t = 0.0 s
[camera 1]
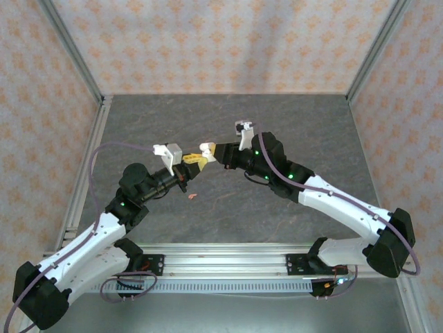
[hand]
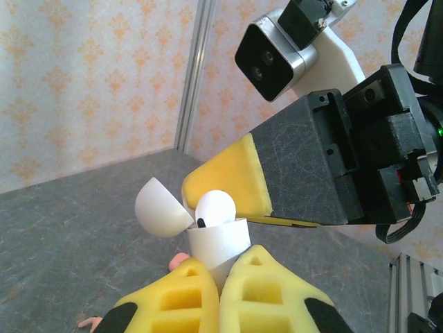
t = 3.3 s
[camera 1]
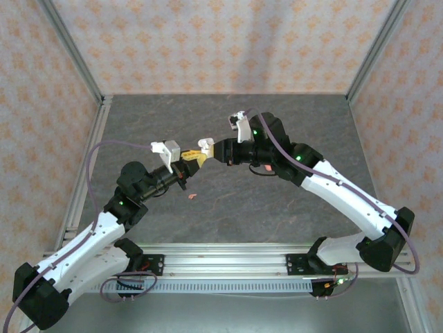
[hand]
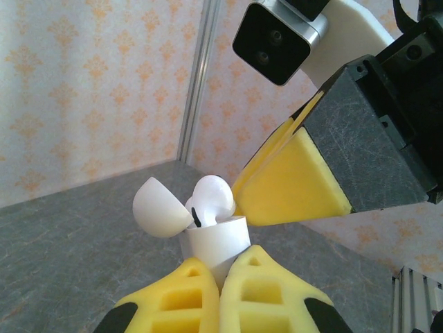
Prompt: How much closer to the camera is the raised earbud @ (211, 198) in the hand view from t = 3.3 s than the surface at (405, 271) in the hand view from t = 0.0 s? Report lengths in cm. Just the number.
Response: 51.6

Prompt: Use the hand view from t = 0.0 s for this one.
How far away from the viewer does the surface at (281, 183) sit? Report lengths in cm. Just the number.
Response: 11.0

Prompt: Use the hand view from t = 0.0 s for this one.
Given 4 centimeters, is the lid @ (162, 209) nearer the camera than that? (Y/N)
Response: N

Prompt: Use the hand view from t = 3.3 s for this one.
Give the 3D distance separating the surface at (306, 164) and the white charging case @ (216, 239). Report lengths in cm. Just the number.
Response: 4.1

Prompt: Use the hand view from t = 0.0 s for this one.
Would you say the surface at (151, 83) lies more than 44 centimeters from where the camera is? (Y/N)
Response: Y

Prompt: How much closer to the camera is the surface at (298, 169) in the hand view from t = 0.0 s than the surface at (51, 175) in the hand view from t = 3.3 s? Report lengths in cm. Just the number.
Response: 50.7

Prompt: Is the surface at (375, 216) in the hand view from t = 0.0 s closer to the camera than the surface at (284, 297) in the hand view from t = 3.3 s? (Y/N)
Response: N

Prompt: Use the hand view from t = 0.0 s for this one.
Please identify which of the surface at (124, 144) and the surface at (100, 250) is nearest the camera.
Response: surface at (100, 250)

